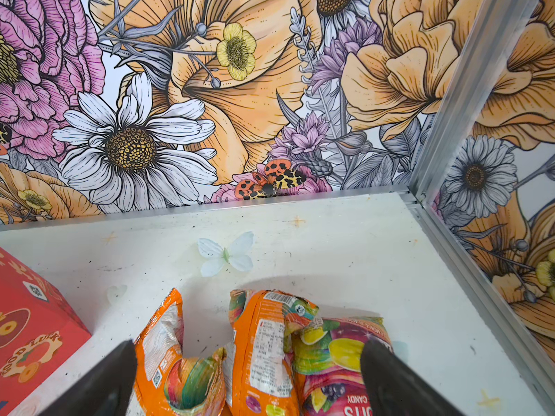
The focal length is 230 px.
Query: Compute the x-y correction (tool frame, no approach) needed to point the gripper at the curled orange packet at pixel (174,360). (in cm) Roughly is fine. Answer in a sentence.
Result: 7 centimetres to the left and 12 centimetres down should do it.
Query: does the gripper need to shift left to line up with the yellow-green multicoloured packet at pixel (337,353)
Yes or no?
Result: No.
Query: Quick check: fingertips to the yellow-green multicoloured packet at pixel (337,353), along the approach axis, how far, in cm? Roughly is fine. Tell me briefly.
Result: Still 9 centimetres.
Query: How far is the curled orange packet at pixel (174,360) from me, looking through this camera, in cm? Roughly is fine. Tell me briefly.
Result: 22 centimetres from the camera.
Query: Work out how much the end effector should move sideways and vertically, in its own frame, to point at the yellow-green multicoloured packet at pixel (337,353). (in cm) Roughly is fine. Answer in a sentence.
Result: The sideways and vertical offset from the gripper's axis to the yellow-green multicoloured packet at pixel (337,353) is 9 centimetres to the right and 13 centimetres down.
